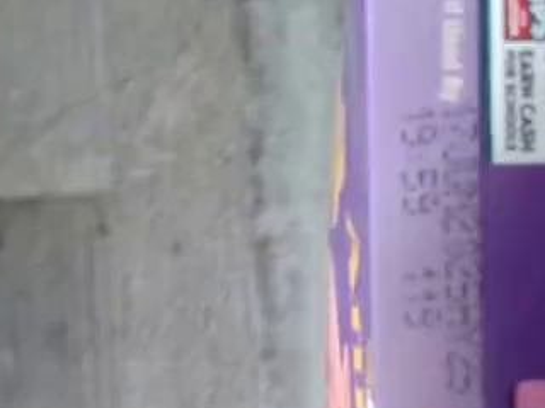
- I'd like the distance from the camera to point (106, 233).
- Somewhere near 450 millimeters.
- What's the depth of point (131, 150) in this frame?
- Roughly 448 millimeters.
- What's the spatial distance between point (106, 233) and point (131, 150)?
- Roughly 38 millimeters.
